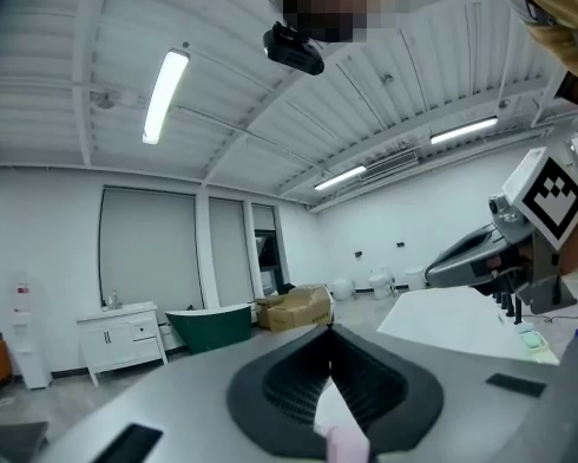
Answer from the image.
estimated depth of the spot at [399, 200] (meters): 3.55
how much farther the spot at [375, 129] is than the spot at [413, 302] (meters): 1.18
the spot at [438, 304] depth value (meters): 1.05
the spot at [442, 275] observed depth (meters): 0.15
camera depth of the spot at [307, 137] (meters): 2.55
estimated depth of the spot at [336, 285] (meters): 3.98
